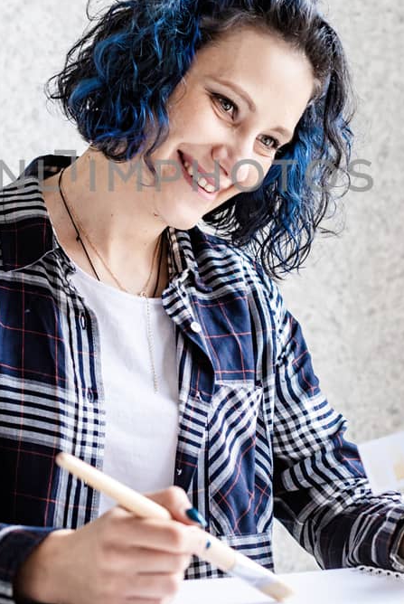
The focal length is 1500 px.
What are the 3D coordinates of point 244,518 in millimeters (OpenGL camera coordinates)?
(44, -223, -1578)

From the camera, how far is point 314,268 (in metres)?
2.46

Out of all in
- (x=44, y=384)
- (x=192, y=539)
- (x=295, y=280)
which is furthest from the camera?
(x=295, y=280)

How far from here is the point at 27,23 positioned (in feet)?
7.24

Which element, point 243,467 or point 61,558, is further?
point 243,467

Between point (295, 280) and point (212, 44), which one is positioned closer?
point (212, 44)

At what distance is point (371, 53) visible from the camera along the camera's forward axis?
248 centimetres

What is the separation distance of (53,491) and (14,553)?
0.33 m

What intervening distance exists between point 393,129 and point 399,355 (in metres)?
0.38

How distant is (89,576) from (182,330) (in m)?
0.53

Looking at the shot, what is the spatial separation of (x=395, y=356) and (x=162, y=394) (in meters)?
1.05

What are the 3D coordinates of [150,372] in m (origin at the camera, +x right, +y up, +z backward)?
(-0.05, -0.07, -1.56)

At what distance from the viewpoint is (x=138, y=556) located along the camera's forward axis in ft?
3.42

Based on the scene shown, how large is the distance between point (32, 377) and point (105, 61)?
0.38 metres

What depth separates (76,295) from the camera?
151 cm

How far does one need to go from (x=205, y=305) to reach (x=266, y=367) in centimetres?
10

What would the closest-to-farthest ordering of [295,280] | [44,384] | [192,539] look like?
[192,539] → [44,384] → [295,280]

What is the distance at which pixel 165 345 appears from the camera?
5.21 ft

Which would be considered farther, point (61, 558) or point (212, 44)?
point (212, 44)

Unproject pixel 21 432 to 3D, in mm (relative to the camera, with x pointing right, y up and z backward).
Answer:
(-175, -126, -1457)

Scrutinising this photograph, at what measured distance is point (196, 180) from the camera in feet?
5.15

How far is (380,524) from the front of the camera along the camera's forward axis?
1.44 m

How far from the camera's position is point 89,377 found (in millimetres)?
1498
